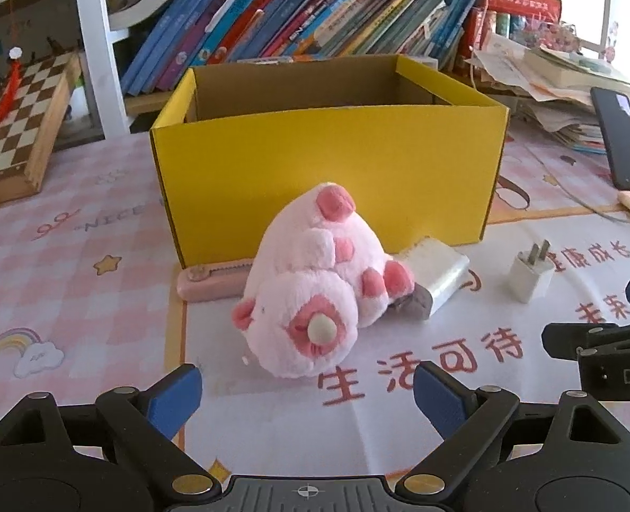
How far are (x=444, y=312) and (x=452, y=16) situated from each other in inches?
24.17

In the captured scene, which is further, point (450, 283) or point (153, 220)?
point (153, 220)

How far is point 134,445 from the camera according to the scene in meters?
0.067

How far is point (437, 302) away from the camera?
23.8 cm

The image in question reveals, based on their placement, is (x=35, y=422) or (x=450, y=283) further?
(x=450, y=283)

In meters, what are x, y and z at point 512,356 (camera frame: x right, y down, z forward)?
(0.122, 0.061, 0.218)

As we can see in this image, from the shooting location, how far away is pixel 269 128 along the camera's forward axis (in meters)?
0.219

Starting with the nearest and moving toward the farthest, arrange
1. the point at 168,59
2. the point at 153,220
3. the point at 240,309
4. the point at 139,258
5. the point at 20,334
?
the point at 240,309
the point at 20,334
the point at 139,258
the point at 153,220
the point at 168,59

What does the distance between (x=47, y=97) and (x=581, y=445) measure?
25.09 inches

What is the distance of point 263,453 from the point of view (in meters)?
0.177

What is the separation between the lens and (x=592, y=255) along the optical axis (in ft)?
0.970

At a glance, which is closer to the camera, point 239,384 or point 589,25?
point 239,384

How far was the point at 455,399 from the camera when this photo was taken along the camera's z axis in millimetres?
100

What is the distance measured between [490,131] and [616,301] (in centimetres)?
17.1

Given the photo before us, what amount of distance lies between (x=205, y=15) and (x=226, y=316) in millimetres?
530

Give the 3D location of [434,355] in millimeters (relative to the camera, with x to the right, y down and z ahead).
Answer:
(71, 58, 222)

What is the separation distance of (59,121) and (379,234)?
1.620 feet

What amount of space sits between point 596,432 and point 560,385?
0.157 meters

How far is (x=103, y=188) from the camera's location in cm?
40.7

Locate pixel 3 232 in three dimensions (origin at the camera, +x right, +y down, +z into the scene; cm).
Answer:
(-35.4, -3.1, 34.9)

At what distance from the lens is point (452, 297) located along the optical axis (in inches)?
10.24

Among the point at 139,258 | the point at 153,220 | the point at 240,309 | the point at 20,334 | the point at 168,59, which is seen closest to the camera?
the point at 240,309

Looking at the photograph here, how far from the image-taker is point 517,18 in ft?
2.089
